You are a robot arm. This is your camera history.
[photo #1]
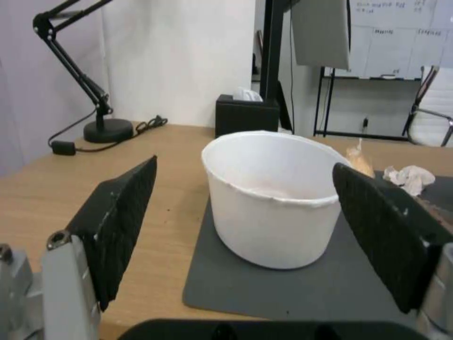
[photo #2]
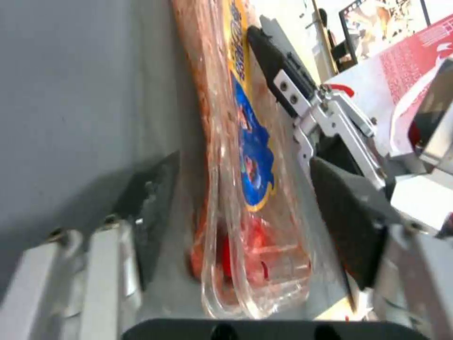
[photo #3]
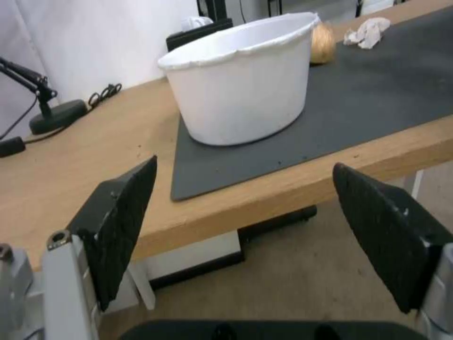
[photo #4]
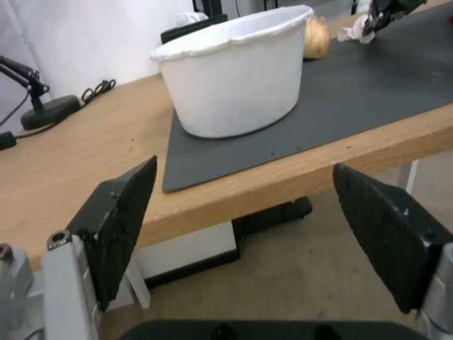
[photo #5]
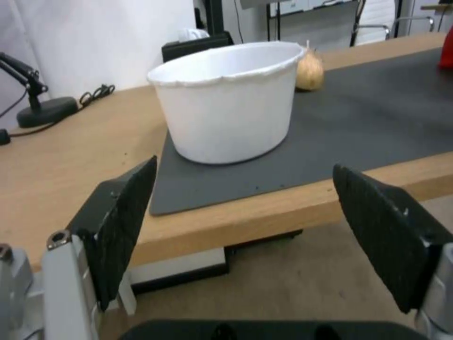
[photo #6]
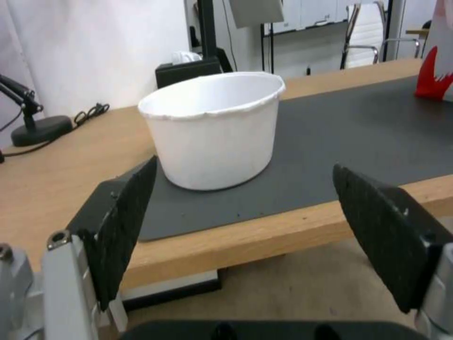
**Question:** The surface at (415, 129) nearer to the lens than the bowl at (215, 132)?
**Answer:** nope

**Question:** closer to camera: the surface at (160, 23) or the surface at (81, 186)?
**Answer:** the surface at (81, 186)

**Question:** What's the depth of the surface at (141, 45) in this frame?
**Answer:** 774 mm

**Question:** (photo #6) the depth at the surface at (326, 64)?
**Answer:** 3131 mm

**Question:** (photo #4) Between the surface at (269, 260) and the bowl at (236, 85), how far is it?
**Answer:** 991 mm

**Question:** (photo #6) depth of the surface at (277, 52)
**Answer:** 2985 mm

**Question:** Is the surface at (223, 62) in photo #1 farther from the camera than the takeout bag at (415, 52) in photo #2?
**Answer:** yep

